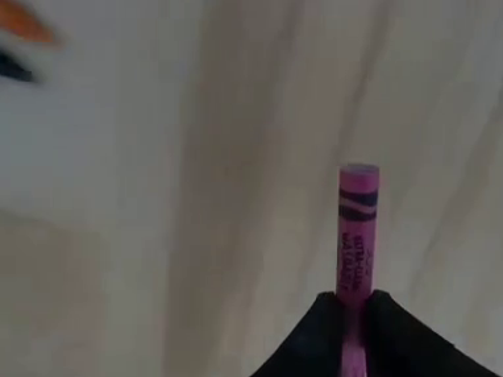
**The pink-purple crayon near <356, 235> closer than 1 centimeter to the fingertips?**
No

